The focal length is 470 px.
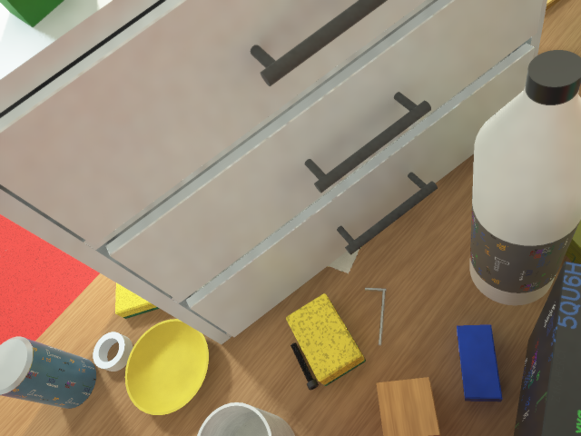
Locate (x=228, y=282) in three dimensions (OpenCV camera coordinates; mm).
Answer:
(-66, 69, 493)

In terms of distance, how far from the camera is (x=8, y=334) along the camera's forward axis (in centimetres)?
166.2

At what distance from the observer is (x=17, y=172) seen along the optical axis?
0.942 feet

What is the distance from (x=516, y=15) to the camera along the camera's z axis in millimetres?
457

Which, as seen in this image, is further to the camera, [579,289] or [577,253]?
[577,253]

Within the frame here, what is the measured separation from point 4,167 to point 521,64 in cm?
51.3

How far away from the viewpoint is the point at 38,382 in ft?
1.783

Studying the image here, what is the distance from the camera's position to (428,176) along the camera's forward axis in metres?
0.576

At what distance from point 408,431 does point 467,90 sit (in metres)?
0.360

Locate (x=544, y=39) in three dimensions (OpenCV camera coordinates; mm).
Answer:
(369, -259, 676)

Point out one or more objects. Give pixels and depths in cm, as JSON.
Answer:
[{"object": "can", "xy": [44, 373], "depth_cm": 54.9}, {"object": "bottle", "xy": [528, 183], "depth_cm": 32.2}, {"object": "sponge", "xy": [325, 340], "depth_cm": 53.0}, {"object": "bowl", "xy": [166, 367], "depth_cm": 60.4}]

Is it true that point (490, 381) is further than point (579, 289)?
Yes

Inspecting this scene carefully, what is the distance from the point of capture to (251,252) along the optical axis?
1.627 ft

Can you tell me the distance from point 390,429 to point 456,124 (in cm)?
33.3

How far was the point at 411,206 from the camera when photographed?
0.527 meters

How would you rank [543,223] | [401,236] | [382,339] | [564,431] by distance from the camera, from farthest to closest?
[401,236] → [382,339] → [543,223] → [564,431]

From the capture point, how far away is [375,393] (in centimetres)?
51.5

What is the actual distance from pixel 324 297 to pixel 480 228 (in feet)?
0.684
